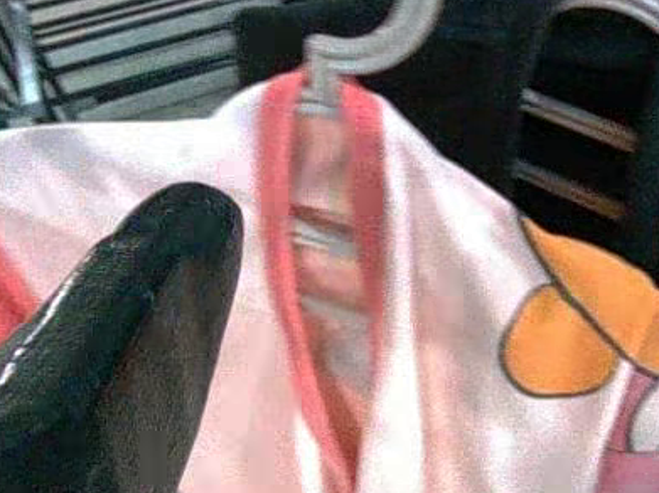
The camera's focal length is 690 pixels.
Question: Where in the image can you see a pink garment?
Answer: (427, 342)

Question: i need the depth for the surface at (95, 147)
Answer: Its depth is about 19.8 centimeters.

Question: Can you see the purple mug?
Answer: No.

